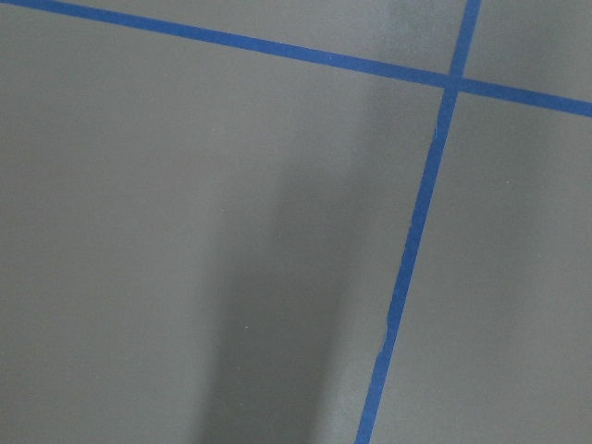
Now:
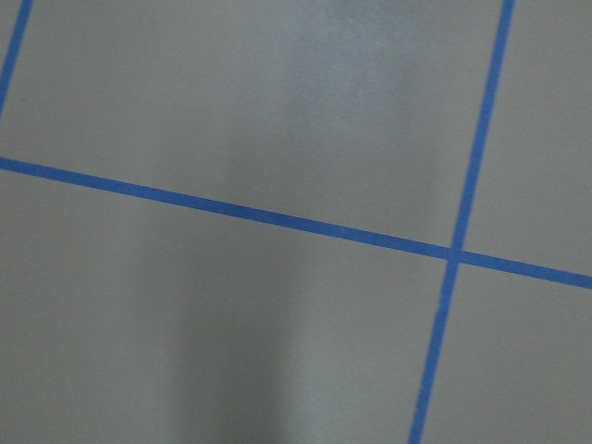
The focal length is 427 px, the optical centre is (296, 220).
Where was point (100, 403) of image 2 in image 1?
[85, 228]
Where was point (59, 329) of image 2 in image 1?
[51, 156]
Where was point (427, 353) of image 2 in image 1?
[418, 189]
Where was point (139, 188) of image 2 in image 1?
[129, 18]
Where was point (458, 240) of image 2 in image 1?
[457, 67]
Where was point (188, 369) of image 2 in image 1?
[169, 197]
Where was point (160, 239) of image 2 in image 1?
[148, 68]
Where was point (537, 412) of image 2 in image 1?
[543, 258]
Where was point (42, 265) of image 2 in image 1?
[38, 95]
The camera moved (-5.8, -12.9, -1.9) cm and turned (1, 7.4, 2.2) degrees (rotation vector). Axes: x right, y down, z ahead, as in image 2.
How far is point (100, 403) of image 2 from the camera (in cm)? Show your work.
Match in image 1: (85, 228)
Lens distortion: small
Without the rotation = (85, 228) rotated by (-1, -7.4, -2.2) degrees = (12, 246)
Shift in y = 246 - 403 = -157 px
Pixels from centre = 246 - 220 = 26 px
Depth = (focal length * move down - pixels from centre * move ahead) / shift = (427 * (-12.9) - 26 * (-1.9)) / (-157) = (-5508.3 - (-49.4)) / (-157) = -5458.9 / (-157) = 34.8 cm
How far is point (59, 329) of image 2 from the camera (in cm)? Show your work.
Match in image 1: (51, 156)
Lens distortion: small
Without the rotation = (51, 156) rotated by (-1, -7.4, -2.2) degrees = (-30, 170)
Shift in y = 170 - 329 = -159 px
Pixels from centre = 170 - 220 = -50 px
Depth = (focal length * move down - pixels from centre * move ahead) / shift = (427 * (-12.9) - (-50) * (-1.9)) / (-159) = (-5508.3 - 95) / (-159) = -5603.3 / (-159) = 35.2 cm
